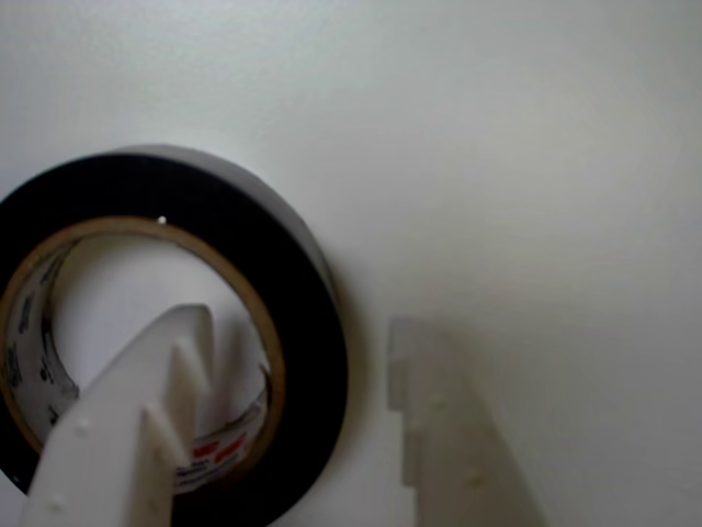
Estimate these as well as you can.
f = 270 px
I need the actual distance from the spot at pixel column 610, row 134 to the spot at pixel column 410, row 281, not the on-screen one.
8.4cm

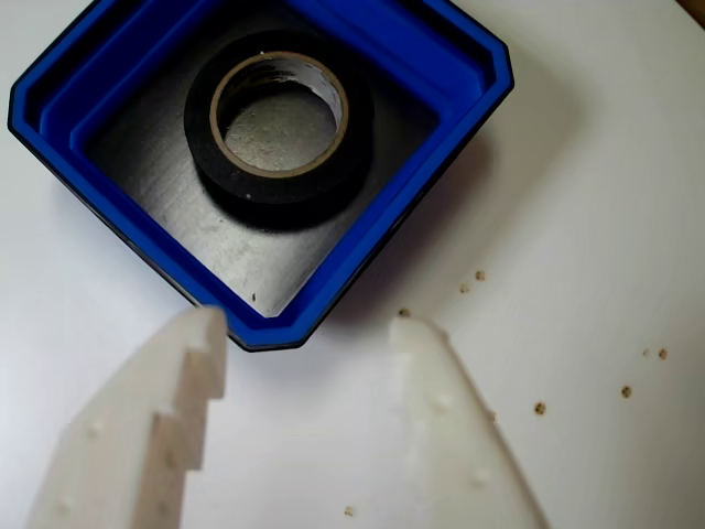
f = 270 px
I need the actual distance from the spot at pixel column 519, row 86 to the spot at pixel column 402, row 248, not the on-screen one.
14.4cm

